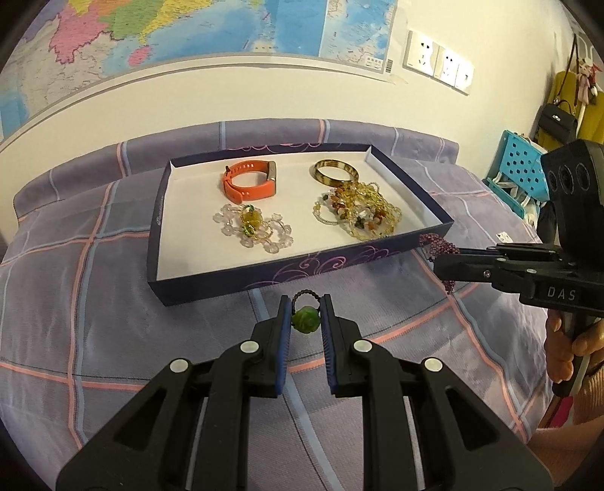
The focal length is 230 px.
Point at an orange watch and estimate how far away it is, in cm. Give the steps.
Pixel: (238, 195)
Edge pixels: (223, 186), (276, 174)
Apparent span = sqrt((276 - 223)^2 + (186 - 174)^2) = 54 px
Real span: about 5.8 cm
Depth = focal length * real span / apparent span = 230 * 5.8 / 54 = 24.7 cm
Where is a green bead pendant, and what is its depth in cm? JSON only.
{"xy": [305, 321], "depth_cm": 12.1}
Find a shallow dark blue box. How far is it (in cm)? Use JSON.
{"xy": [279, 270], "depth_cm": 16.6}
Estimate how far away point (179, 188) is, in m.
0.243
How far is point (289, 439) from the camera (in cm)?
10.1
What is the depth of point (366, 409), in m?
0.055
